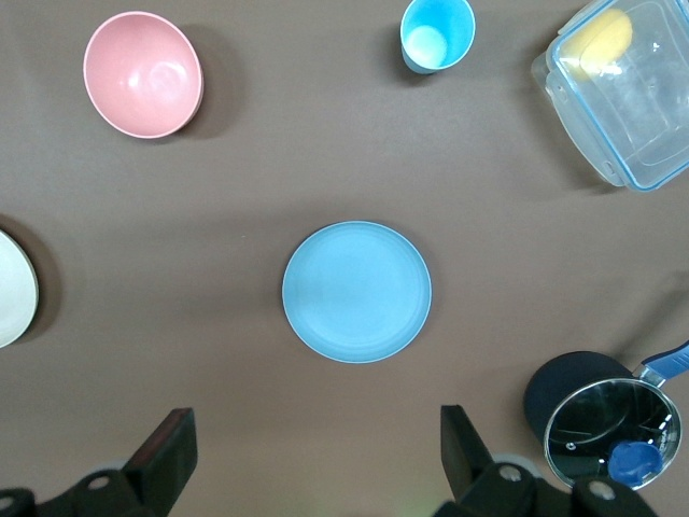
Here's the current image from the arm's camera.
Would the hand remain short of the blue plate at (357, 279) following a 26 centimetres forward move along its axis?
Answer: yes
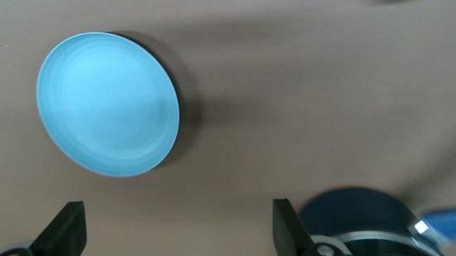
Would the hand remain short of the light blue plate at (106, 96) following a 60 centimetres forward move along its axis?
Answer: no
